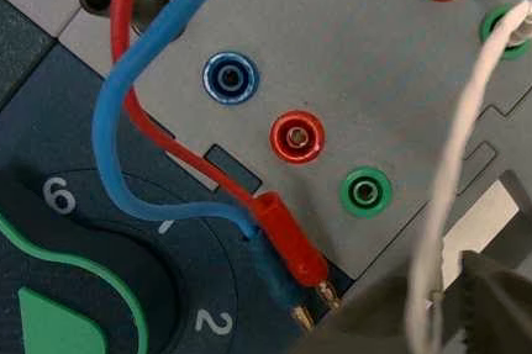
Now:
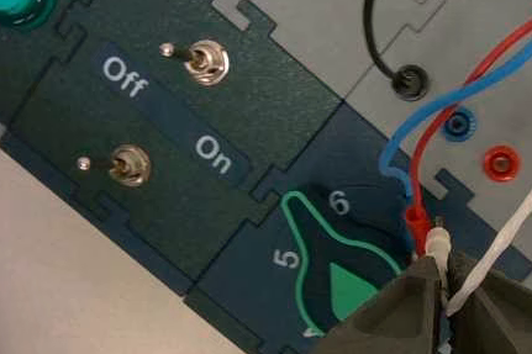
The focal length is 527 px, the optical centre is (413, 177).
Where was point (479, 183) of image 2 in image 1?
[268, 165]
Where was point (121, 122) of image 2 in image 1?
out of view
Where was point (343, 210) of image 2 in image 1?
[67, 207]
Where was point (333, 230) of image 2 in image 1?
[21, 236]
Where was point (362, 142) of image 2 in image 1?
[89, 104]
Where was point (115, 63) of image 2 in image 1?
out of view
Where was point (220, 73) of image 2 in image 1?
out of view
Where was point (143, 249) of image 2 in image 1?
out of view
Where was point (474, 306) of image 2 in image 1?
on the gripper
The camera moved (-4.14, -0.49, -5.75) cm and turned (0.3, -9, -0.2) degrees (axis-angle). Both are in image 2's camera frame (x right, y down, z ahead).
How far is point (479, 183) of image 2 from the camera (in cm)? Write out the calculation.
Match in image 1: (268, 165)
Lens distortion: small
Corrected for the turn = (268, 165) rotated by (-0.3, 9, 0.2) degrees = (354, 168)
Parallax in x = 354 - 479 = -125 px
Pixels from centre = 354 - 413 = -59 px
Depth = (focal length * move right - pixels from centre * move ahead) / parallax = (527 * (-4.14) - (-59) * (-5.75)) / (-125) = (-2181.78 - 339.25) / (-125) = -2521.03 / (-125) = 20.2 cm
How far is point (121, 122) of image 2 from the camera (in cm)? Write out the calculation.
Match in image 1: out of view, so can't triangulate
Depth ≈ 20.8 cm
